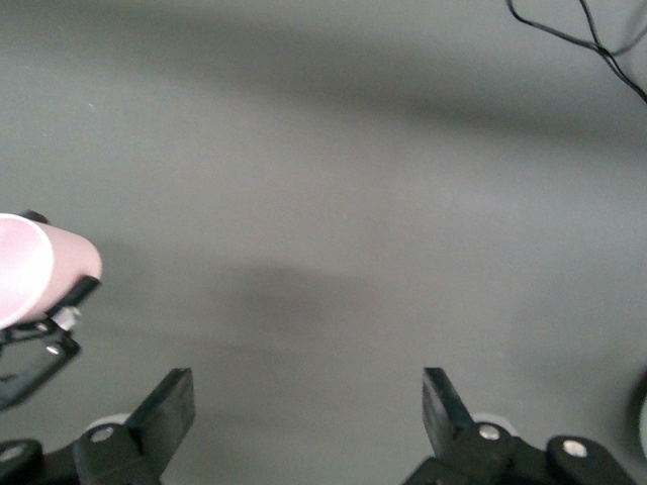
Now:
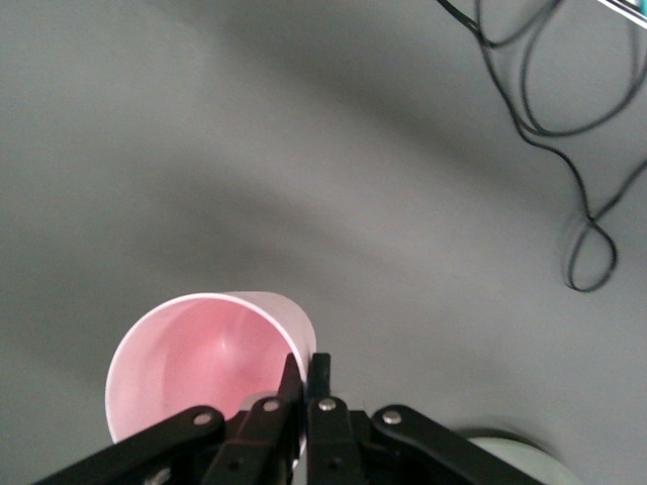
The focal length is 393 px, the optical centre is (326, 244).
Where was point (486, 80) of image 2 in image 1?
[616, 82]
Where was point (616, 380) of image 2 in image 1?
out of view
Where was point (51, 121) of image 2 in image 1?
[296, 214]
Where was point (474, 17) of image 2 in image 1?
[594, 42]
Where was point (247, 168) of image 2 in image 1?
[453, 201]
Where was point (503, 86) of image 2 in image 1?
[630, 81]
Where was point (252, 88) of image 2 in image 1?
[443, 143]
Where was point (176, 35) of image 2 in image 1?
[378, 124]
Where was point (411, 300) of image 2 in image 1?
[605, 260]
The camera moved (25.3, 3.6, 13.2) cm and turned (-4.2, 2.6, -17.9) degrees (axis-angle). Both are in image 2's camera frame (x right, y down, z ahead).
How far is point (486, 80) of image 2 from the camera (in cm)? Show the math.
Same point in image 1: (616, 82)
Lens distortion: small
Corrected for the turn = (616, 82) rotated by (4.2, -2.6, 17.9) degrees = (635, 149)
Shift in x = 635 - 486 = 149 px
Pixels from centre = 635 - 326 = 309 px
Depth = (focal length · move right - pixels from centre · move ahead) / shift = (393 · 25.3 - 309 · 13.2) / 149 = (9942.9 - 4078.8) / 149 = 5864.1 / 149 = 39.4 cm
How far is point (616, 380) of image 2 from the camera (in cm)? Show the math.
Same point in image 1: out of view, so can't triangulate
Depth ≈ 43.9 cm
